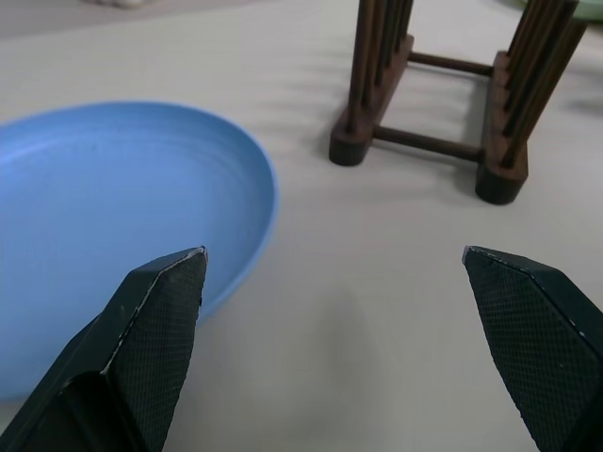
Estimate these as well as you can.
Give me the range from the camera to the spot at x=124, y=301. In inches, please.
Approximately 2.7 in.
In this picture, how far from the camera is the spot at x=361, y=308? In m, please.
Looks like 0.164 m.
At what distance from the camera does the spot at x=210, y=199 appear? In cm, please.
The camera is 20.4 cm from the spot at x=210, y=199.
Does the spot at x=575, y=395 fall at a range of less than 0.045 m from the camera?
no
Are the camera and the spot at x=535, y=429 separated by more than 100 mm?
no
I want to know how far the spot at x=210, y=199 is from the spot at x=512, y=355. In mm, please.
About 161 mm, straight-line.
